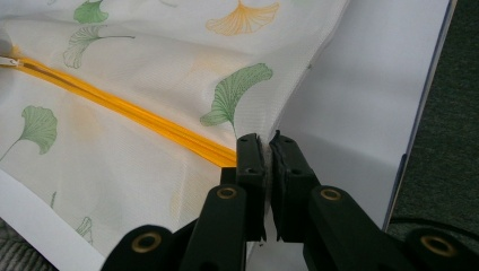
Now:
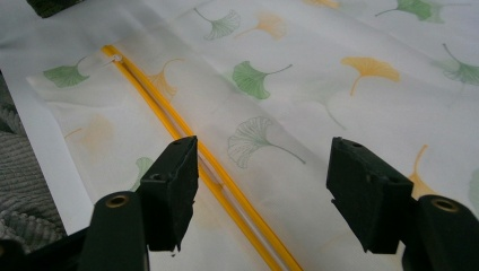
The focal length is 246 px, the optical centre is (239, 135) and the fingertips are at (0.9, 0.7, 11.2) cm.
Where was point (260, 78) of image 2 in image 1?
[96, 6]
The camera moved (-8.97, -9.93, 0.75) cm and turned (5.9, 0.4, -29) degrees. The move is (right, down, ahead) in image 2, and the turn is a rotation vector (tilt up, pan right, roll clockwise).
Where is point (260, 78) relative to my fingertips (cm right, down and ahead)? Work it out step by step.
Same point in image 1: (96, 6)
Lens distortion: small
Without the rotation = (96, 6) rotated by (-5.9, -0.4, 29) degrees = (172, -14)
Shift in y = -14 - 78 = -92 px
Pixels from centre = -14 - 135 = -149 px
Depth = (focal length * move down - pixels from centre * move ahead) / shift = (246 * (-9.93) - (-149) * 0.75) / (-92) = (-2442.78 - (-111.75)) / (-92) = -2331.03 / (-92) = 25.3 cm
Right of the camera = (x - centre x) * depth / focal length = (260 - 239) * 25.3 / 246 = 2.2 cm
Down from the camera = (y - centre y) * depth / focal length = (78 - 135) * 25.3 / 246 = -5.9 cm
Offset = (right, down, depth) - fingertips = (2.2, -5.9, 25.3) - (0.9, 0.7, 11.2) = (1.3, -6.6, 14.1) cm
Between the fingers? no
